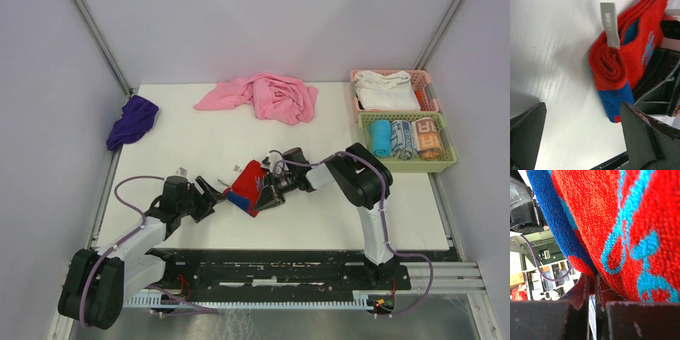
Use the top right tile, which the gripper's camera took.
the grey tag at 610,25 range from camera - 5.9 in
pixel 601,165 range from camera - 12.1 in
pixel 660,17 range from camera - 9.5 in
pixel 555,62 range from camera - 5.5 in
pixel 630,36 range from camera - 7.7 in
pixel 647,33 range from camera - 8.7 in
